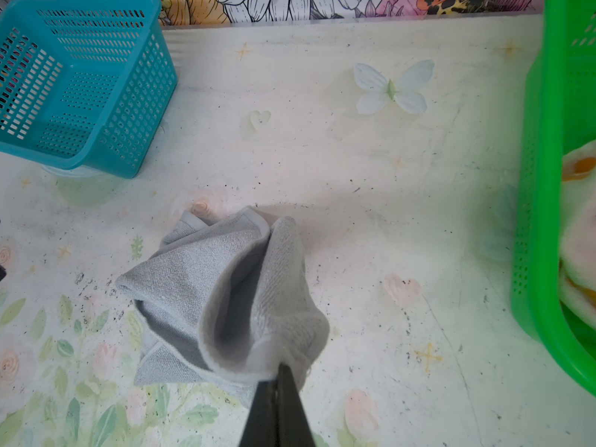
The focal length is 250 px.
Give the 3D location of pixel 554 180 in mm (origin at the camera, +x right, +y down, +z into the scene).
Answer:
(187, -29, 204)

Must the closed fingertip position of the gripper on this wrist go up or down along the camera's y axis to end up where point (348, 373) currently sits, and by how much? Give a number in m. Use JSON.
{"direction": "down", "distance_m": 0.097}

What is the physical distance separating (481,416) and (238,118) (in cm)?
44.6

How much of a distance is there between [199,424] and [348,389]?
179mm

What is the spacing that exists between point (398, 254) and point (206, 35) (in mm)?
480

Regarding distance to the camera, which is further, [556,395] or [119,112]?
[119,112]

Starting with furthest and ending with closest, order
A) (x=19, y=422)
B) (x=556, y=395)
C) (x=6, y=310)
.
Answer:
(x=6, y=310) → (x=19, y=422) → (x=556, y=395)

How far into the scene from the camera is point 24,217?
1.339ft

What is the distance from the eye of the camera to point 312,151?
0.355 m

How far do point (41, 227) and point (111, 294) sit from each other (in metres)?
0.203

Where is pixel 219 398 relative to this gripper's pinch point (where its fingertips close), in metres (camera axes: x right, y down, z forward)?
(-0.084, 0.138, 0.189)

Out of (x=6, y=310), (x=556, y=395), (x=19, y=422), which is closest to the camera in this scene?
(x=556, y=395)

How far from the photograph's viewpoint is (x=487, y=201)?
302mm

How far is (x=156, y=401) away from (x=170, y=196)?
261mm

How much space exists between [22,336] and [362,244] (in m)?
0.522

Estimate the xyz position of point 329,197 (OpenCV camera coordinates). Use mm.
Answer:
(39, -29, 331)

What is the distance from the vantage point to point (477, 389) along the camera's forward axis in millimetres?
252

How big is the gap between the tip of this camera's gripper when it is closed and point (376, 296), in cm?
22.1

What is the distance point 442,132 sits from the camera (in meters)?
0.334

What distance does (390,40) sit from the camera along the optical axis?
38.8cm

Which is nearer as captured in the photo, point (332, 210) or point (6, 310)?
point (332, 210)

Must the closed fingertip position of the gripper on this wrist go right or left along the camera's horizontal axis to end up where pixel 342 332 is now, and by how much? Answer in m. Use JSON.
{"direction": "right", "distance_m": 0.058}

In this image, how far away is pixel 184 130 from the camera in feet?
1.324

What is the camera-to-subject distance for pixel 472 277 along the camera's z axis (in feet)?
0.924

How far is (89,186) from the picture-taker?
404 millimetres

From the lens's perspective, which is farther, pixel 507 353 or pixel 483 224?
pixel 483 224

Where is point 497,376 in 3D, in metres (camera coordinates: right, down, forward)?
(0.191, 0.139, 0.254)
